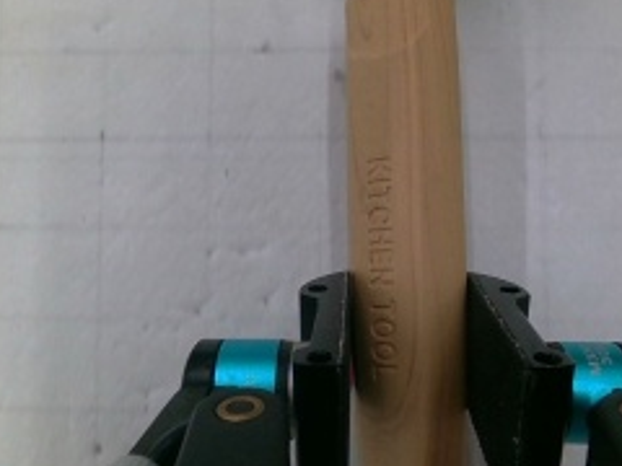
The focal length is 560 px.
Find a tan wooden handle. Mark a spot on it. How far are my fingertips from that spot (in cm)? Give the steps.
Where the fingertips would meet: pixel (403, 329), depth ≈ 11.4 cm
Tan wooden handle: pixel (405, 205), depth ≈ 8.5 cm
Ahead = object depth - fingertip depth = 8.5 - 11.4 = -2.9 cm
Right of the fingertips ≈ -0.2 cm
Down from the fingertips ≈ -2.1 cm
Total distance = sqrt(ahead^2 + right^2 + down^2) = sqrt((-2.9)^2 + (-0.2)^2 + (-2.1)^2) = 3.6 cm
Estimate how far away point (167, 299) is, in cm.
12.0
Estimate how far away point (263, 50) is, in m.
0.122
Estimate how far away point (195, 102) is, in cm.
12.2
